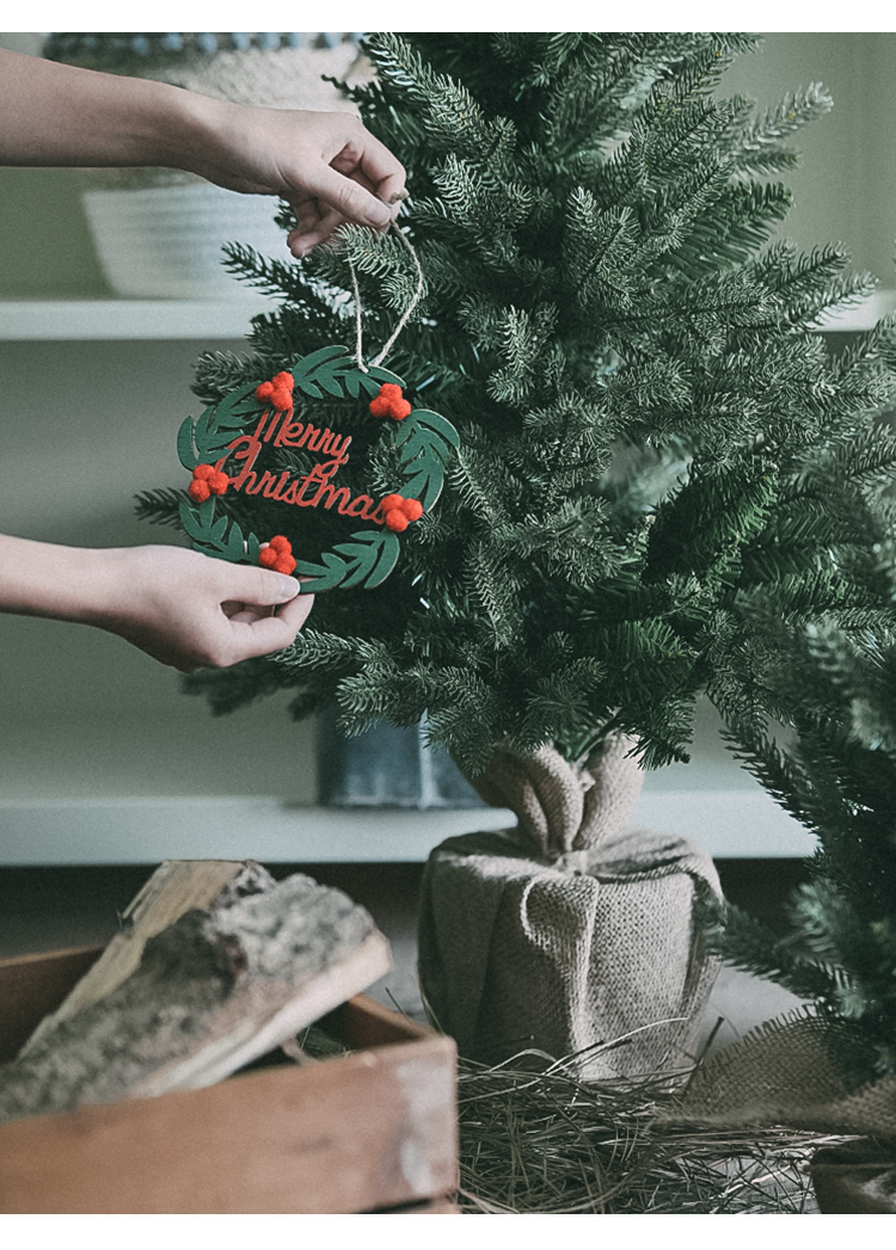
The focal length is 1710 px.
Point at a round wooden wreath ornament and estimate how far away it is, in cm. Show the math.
Pixel: (318, 487)
Edges: (192, 478), (450, 455)
Apparent size = sqrt((450 - 192)**2 + (478 - 455)**2) = 259 px
Physical size ~ 16.0 cm
Depth = focal length * physical size / apparent size = 1710 * 16.0 / 259 = 105.6 cm
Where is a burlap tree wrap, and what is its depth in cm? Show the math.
Pixel: (568, 923)
Edges: (529, 755), (602, 1075)
Apparent size = sqrt((602 - 529)**2 + (1075 - 755)**2) = 328 px
Physical size ~ 22.9 cm
Depth = focal length * physical size / apparent size = 1710 * 22.9 / 328 = 119.4 cm
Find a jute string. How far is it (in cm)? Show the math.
Pixel: (403, 315)
Edges: (363, 371), (404, 196)
Apparent size = sqrt((404 - 363)**2 + (371 - 196)**2) = 180 px
Physical size ~ 11.1 cm
Depth = focal length * physical size / apparent size = 1710 * 11.1 / 180 = 105.5 cm
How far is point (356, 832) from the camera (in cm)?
155.3
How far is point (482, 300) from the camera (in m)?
1.101
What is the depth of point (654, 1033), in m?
1.196
